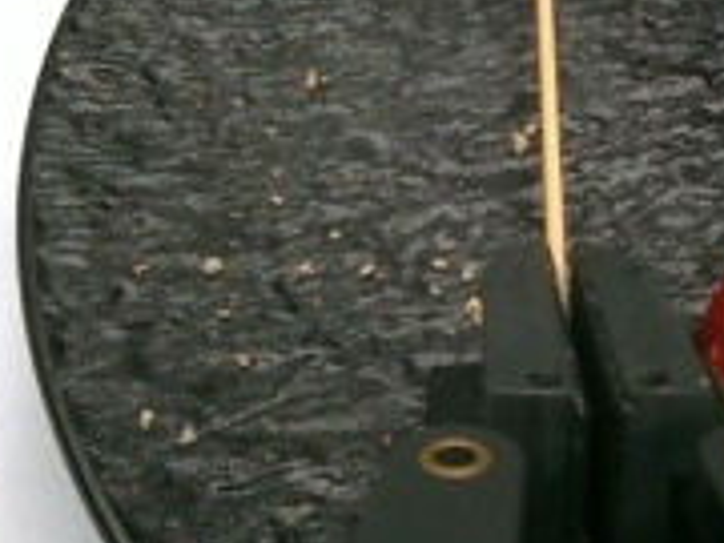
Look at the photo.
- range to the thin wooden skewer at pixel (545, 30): 140 millimeters.
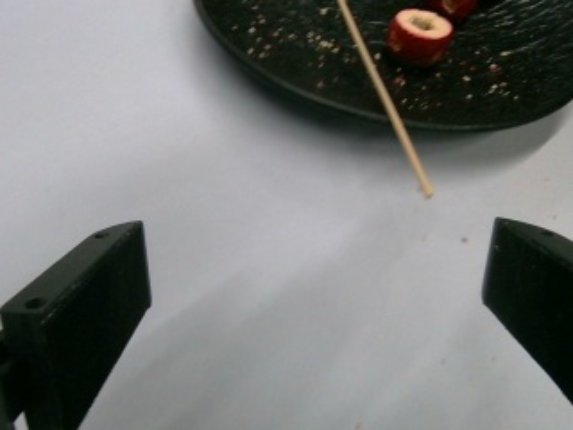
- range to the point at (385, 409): 118 millimeters.
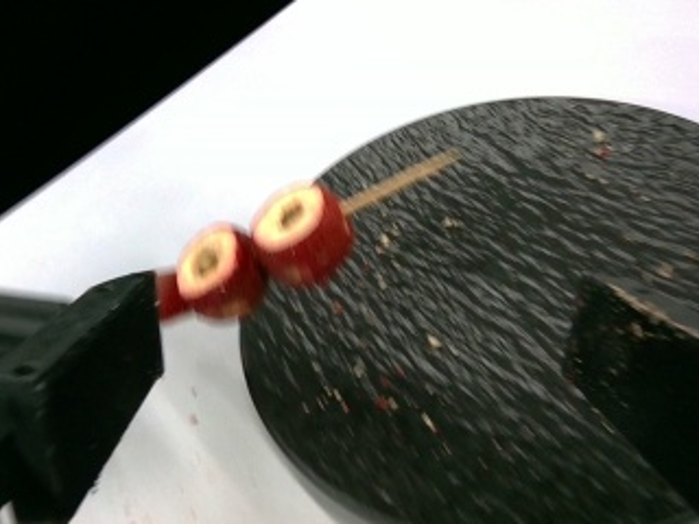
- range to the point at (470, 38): 350 millimeters.
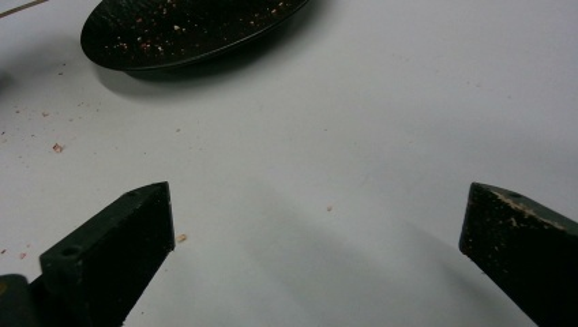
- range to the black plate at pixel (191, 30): 231 millimeters.
